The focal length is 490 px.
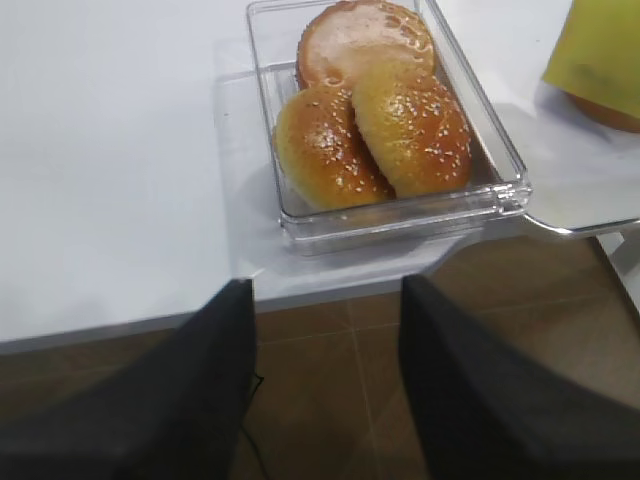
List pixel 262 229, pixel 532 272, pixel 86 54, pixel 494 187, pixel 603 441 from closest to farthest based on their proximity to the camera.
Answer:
pixel 603 441, pixel 494 187, pixel 262 229, pixel 86 54, pixel 532 272

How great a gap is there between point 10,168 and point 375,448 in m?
0.806

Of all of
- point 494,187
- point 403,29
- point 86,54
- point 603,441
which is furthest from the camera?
point 86,54

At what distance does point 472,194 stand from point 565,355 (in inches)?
35.53

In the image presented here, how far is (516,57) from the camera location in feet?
1.288

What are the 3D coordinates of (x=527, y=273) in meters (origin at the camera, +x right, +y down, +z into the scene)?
(0.463, 0.126, 1.105)

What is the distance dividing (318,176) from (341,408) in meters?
0.811

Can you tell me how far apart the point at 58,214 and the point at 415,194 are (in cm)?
22.1

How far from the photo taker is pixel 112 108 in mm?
370

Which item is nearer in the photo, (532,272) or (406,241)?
(406,241)

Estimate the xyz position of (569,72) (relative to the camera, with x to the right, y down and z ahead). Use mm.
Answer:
(163, -95, 324)

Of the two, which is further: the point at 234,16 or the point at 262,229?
the point at 234,16

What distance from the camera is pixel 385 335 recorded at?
3.426 feet

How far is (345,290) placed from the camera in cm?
27.0

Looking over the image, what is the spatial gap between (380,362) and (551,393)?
38.90 inches

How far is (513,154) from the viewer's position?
0.859 ft

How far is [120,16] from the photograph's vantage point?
0.445 m

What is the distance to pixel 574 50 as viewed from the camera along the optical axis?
31.5 cm

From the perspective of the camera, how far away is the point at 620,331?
101.8cm

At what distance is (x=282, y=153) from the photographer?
0.267 meters

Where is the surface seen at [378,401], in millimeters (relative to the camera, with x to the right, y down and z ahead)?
(113, 363, 970)

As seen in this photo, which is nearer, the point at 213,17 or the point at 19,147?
the point at 19,147

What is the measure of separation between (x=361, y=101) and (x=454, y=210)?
0.077 m
